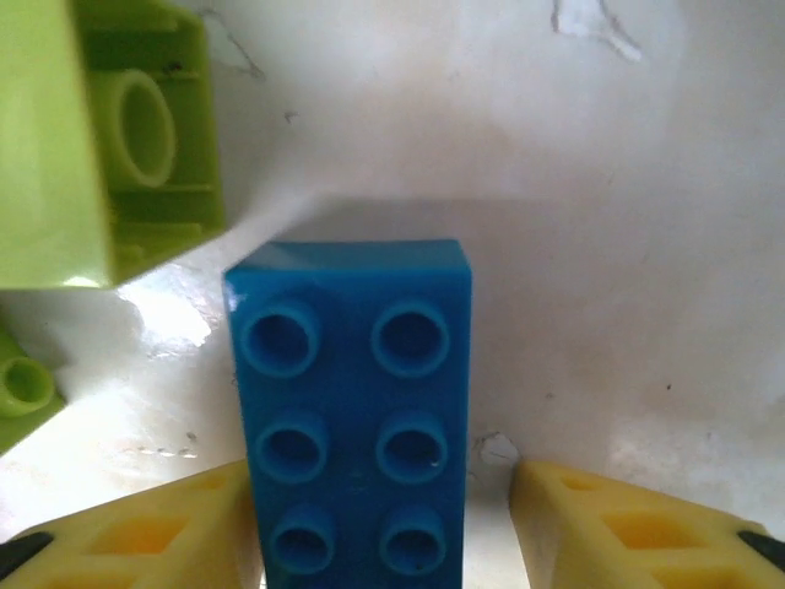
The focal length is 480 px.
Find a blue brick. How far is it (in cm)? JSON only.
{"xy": [350, 331], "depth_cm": 6.2}
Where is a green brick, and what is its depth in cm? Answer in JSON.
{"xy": [96, 138], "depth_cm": 4.6}
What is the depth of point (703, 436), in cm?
8.7
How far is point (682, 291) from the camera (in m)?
0.079
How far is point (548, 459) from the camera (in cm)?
9.0
